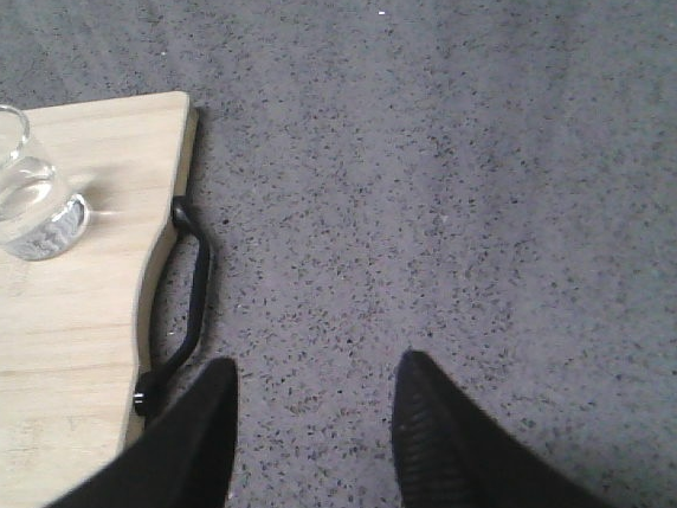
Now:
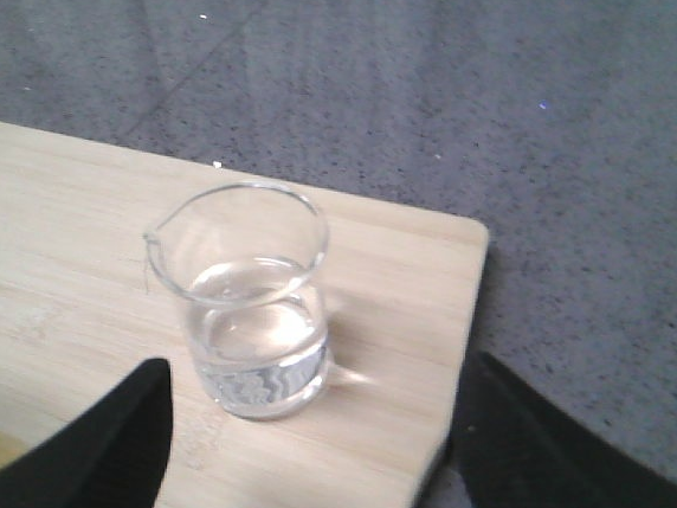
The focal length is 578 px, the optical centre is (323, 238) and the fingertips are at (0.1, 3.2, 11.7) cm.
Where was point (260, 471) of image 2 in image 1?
[56, 282]
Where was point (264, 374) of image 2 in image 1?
[43, 229]
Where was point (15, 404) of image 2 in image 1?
out of view
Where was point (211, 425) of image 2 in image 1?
[20, 271]
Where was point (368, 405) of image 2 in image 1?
[117, 225]
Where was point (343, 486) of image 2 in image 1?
[106, 269]
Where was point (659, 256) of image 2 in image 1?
[312, 76]
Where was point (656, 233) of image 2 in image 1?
[311, 61]
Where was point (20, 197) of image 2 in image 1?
out of view
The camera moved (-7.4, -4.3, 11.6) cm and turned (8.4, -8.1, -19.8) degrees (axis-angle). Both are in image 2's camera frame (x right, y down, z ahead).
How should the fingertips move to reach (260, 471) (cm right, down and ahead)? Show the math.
In image 1: (56, 282)
Lens distortion: small
With the camera's turn undone = (56, 282) rotated by (-8.4, 8.1, 19.8) degrees = (133, 286)
Shift in y = 286 - 471 = -185 px
Pixels from centre = 286 - 238 = 48 px
Depth = (focal length × move down - pixels from centre × move ahead) / shift = (578 × (-4.3) - 48 × 11.6) / (-185) = (-2485.4 - 556.8) / (-185) = -3042.2 / (-185) = 16.4 cm
Right of the camera = (x - centre x) × depth / focal length = (260 - 323) × 16.4 / 578 = -1.8 cm
Down from the camera = (y - centre y) × depth / focal length = (471 - 238) × 16.4 / 578 = 6.6 cm
From the fingertips = (right, down, depth) - fingertips = (-1.8, 6.6, 16.4) - (0.1, 3.2, 11.7) = (-1.9, 3.4, 4.7) cm
Between the fingers? no
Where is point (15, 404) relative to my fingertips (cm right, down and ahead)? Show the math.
In image 1: out of view, so can't triangulate
Estimated depth ≈ 18.5 cm
Right of the camera ≈ -9.7 cm
Down from the camera ≈ 5.3 cm
From the fingertips = (right, down, depth) - fingertips = (-9.7, 5.3, 18.5) - (0.1, 3.2, 11.7) = (-9.8, 2.1, 6.8) cm
Between the fingers? no
